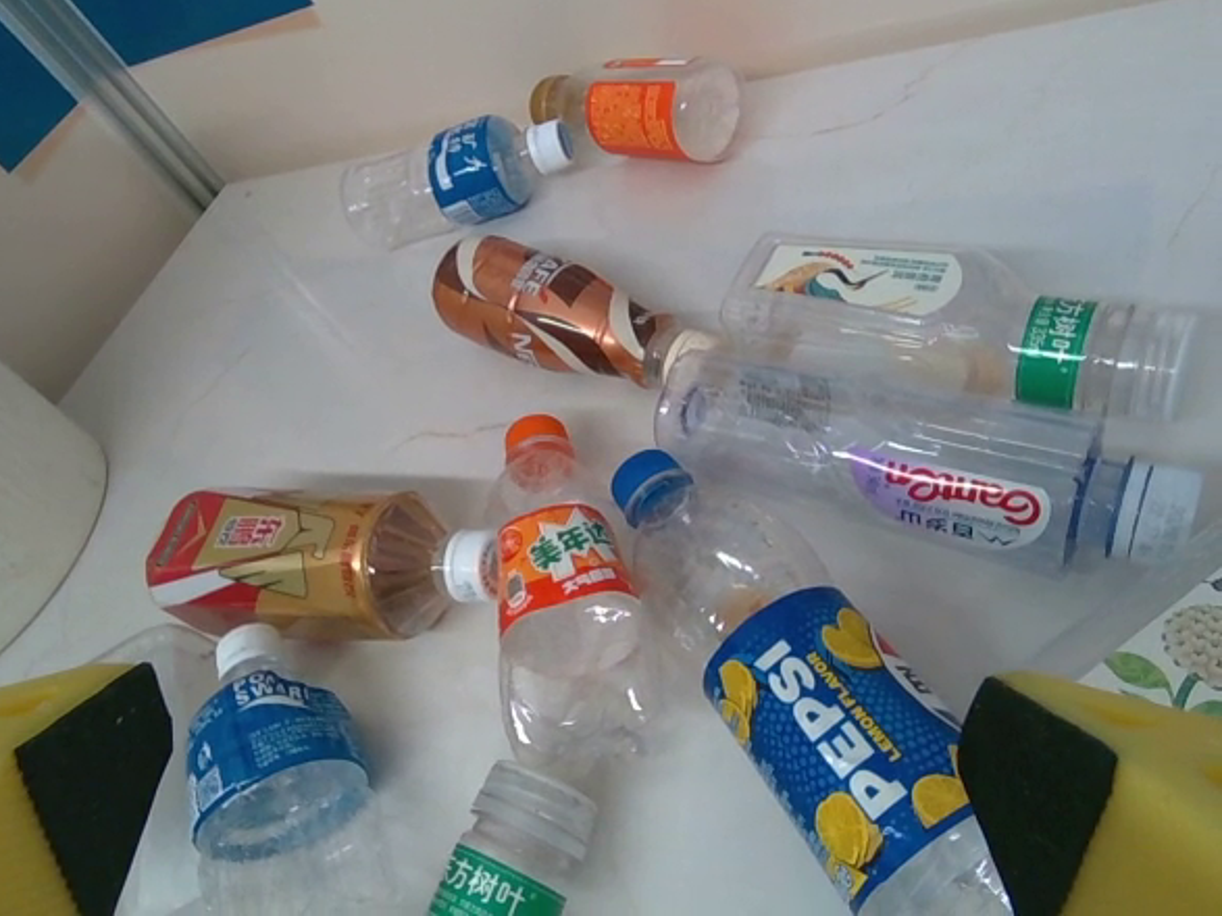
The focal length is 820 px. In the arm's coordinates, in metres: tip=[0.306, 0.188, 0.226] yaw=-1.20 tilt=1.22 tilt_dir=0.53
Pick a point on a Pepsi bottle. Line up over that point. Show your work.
Pepsi bottle: at (827, 740)
Going straight down, the gripper lands: below the picture
Offset right in the picture ≈ 0.013 m
Offset up in the picture ≈ 0.044 m
Picture right, in the arm's axes = (cos(yaw), sin(yaw)) = (cos(-1.20), sin(-1.20)) = (0.362, -0.932)
Picture up, in the arm's axes = (-sin(yaw), cos(yaw)) = (0.932, 0.362)
Move = offset right × picture right + offset up × picture up = 0.013 × (0.362, -0.932) + 0.044 × (0.932, 0.362) = (0.046, 0.004) m
Target = tip + move = (0.306, 0.188) + (0.046, 0.004) = (0.352, 0.192) m
Distance to move = √(0.046² + 0.004²) = 0.046 m
Lined up before moving (within 0.02 m)? 0.046 ≥ 0.02, so no
